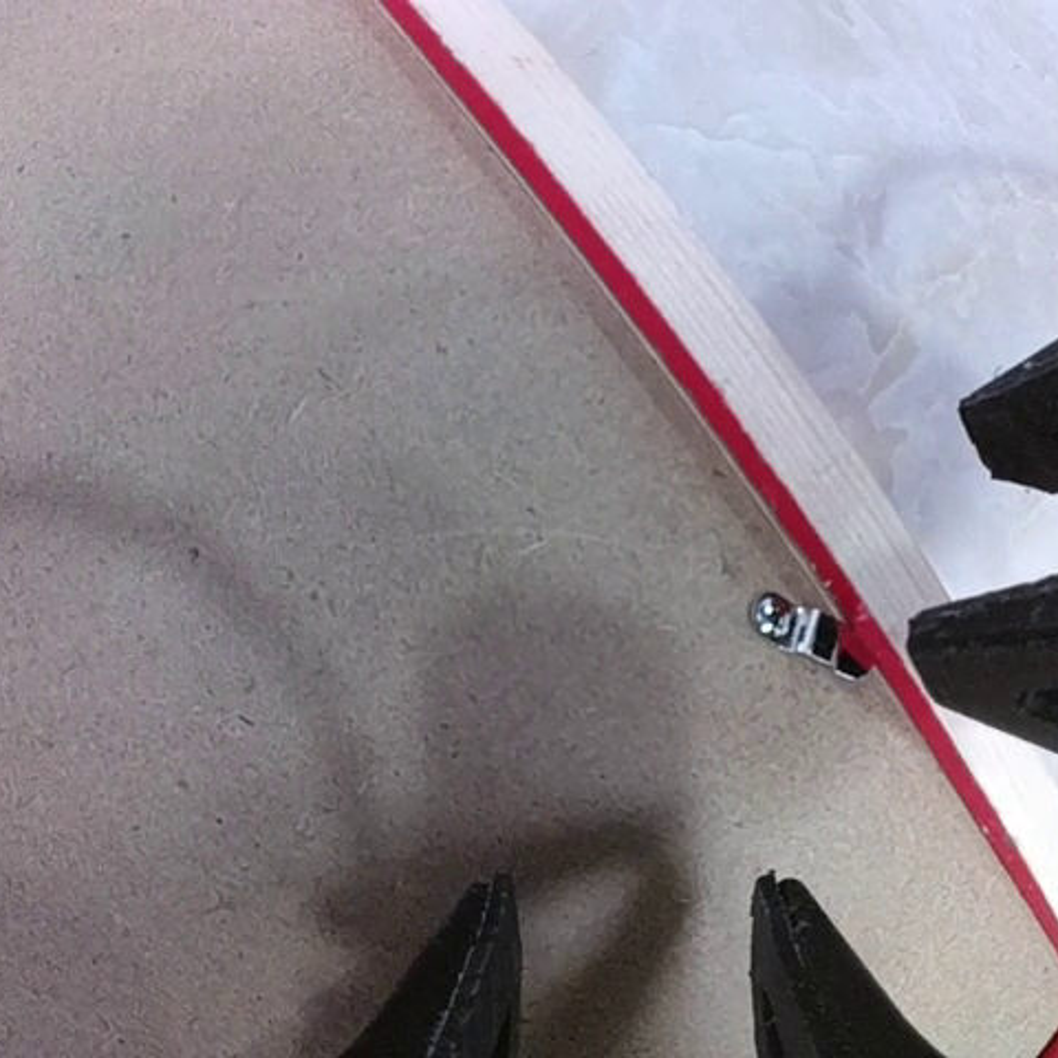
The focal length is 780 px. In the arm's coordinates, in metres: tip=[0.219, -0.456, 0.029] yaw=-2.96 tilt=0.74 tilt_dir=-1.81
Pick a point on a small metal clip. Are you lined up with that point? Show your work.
Small metal clip: at (801, 629)
Where the gripper would land, going straight down: (609, 898)
Error right in the picture ≈ 0.032 m
Error up in the picture ≈ 0.040 m
Picture right, in the arm's axes = (cos(yaw), sin(yaw)) = (cos(-2.96), sin(-2.96)) = (-0.984, -0.181)
Picture up, in the arm's axes = (-sin(yaw), cos(yaw)) = (0.181, -0.984)
Move = error right × picture right + error up × picture up = 0.032 × (-0.984, -0.181) + 0.040 × (0.181, -0.984) = (-0.024, -0.045) m
New position = tip + move = (0.219, -0.456) + (-0.024, -0.045) = (0.195, -0.501) m
Distance to move = √((-0.024)² + (-0.045)²) = 0.051 m
Lined up (within 0.02 m)? 0.051 ≥ 0.02, so no
